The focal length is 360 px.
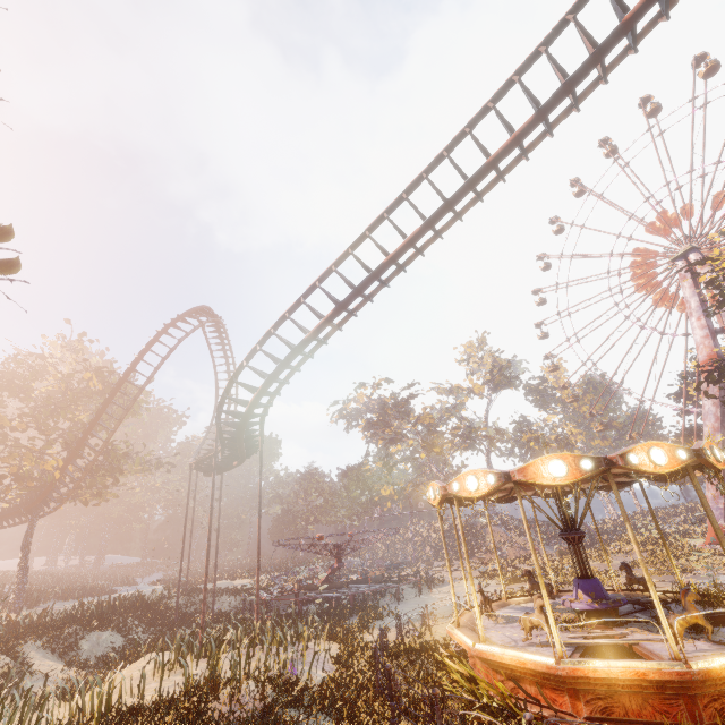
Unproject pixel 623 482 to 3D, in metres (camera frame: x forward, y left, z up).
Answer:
(12.02, -8.66, -3.96)

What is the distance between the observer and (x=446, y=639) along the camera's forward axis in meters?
14.1

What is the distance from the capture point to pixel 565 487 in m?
12.9

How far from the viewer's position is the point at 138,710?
8.39 meters

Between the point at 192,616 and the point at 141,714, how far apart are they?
19.6m

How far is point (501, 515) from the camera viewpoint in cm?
5500

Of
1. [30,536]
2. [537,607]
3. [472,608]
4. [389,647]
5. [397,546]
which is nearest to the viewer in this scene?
[537,607]

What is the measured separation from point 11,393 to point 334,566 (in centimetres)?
2745

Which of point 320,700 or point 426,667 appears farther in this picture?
point 426,667

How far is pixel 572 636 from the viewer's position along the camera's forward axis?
340 inches

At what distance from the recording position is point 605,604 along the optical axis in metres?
9.21

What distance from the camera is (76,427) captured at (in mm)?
30266

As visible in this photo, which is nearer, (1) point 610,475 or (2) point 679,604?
(1) point 610,475

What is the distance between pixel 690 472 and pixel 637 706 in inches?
182

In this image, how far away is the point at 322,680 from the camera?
34.7 feet

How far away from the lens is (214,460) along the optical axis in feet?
56.2

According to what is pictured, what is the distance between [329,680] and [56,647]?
1431 centimetres

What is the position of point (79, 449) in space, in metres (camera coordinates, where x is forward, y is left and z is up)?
(26.59, 20.73, -6.36)

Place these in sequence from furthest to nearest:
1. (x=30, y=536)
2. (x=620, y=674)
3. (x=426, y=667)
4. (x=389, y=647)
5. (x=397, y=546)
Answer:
1. (x=397, y=546)
2. (x=30, y=536)
3. (x=389, y=647)
4. (x=426, y=667)
5. (x=620, y=674)

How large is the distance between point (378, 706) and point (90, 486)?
29450mm

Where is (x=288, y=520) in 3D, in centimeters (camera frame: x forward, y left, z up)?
(6656, 1362, -2902)

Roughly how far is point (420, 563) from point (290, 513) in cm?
3093

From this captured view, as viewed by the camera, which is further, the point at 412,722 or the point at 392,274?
the point at 392,274
